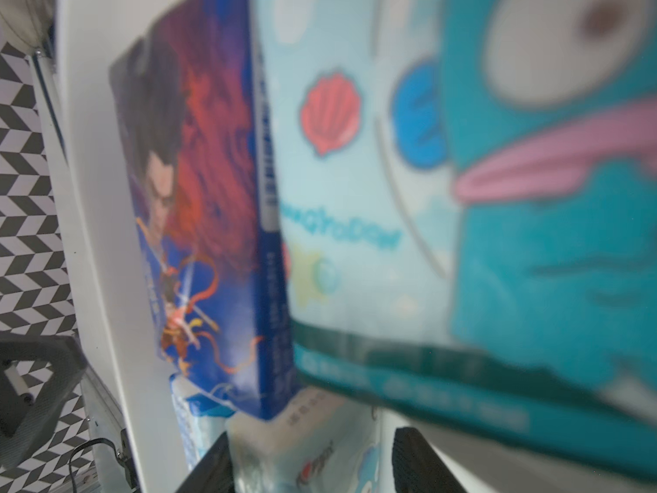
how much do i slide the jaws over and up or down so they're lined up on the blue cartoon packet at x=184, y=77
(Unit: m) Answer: left 0.024 m, up 0.093 m
